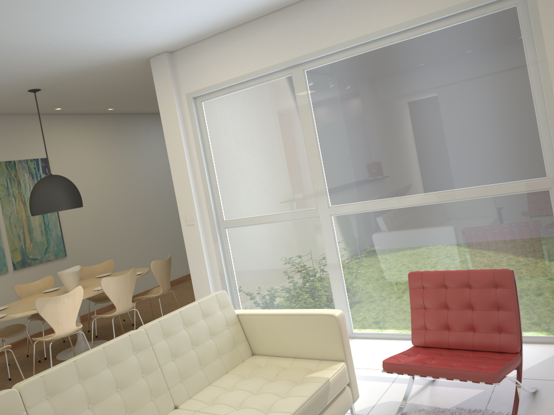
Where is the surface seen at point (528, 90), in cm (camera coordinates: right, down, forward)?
(188, -88, 383)

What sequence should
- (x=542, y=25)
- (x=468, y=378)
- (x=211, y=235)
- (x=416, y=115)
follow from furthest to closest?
(x=211, y=235) → (x=416, y=115) → (x=542, y=25) → (x=468, y=378)

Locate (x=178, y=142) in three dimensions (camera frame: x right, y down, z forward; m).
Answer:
(-1.07, -0.71, 5.56)

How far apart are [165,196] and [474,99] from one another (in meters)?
6.61

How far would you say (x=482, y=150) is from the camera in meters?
4.07

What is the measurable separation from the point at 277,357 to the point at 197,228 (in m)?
2.38

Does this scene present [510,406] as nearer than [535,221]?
Yes

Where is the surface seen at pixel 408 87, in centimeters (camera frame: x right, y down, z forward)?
(111, -101, 430)

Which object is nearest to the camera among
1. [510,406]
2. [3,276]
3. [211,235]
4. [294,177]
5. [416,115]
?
[510,406]

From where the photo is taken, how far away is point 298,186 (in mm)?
5031

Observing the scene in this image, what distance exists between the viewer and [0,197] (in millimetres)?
6936

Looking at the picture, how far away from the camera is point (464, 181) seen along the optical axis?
165 inches

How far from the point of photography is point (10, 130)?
23.5ft

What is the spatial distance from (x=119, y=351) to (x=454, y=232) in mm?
2806

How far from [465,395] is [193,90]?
12.6 feet

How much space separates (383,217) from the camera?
461cm

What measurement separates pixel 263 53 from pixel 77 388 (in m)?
3.45

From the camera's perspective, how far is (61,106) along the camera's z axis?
24.0ft

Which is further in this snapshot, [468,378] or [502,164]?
[502,164]

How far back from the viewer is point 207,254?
18.5ft

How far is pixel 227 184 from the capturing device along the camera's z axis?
549 centimetres

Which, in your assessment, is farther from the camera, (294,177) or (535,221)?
(294,177)

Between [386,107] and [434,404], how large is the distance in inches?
93.5
